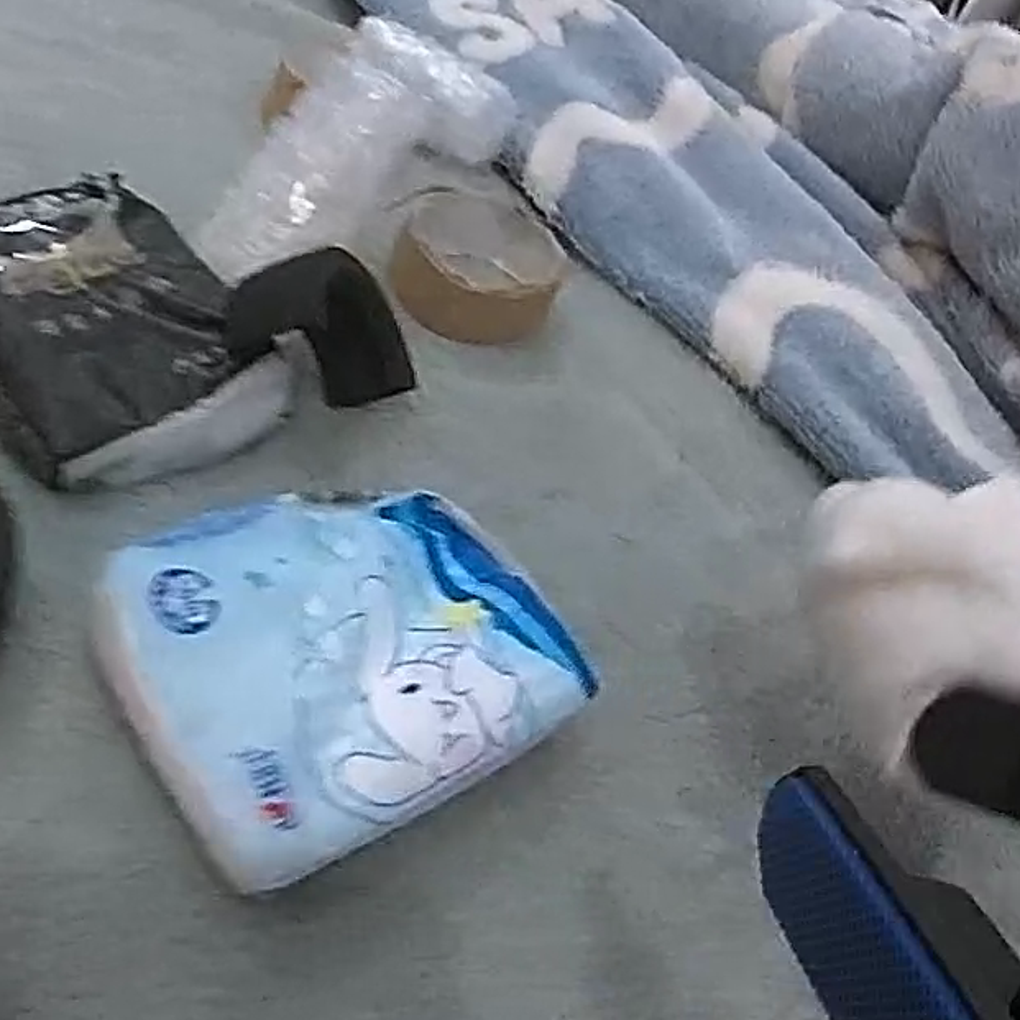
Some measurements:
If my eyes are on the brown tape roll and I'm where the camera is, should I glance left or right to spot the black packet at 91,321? Left.
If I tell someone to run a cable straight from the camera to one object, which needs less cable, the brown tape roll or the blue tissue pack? The blue tissue pack.
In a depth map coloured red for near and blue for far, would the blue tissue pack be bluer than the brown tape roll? No.
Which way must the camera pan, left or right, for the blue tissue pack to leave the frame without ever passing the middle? Right.
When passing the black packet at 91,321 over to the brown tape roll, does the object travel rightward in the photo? Yes.
